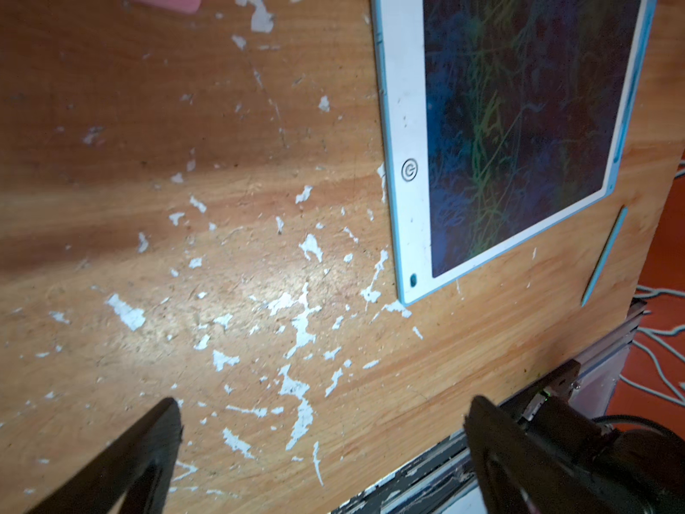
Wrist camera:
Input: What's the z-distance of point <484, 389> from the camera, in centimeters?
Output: 33.5 cm
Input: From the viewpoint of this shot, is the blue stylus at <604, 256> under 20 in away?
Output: yes
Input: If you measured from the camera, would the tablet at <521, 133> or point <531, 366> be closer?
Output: the tablet at <521, 133>
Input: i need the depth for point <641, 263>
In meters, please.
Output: 0.459 m
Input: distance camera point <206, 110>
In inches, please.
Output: 4.7 in
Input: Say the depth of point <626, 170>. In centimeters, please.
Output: 34.0 cm
